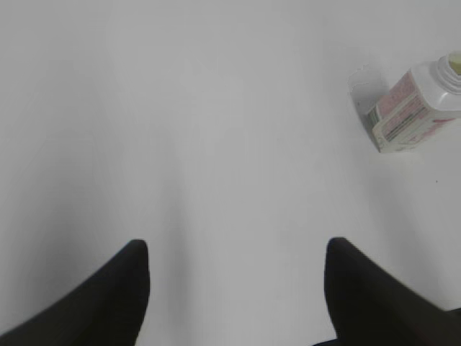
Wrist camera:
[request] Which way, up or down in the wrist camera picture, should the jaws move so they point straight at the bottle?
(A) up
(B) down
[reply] A
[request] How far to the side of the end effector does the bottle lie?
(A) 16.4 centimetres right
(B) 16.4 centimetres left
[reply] A
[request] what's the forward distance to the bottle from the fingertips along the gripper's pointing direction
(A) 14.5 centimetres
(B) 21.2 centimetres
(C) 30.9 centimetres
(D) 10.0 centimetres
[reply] B
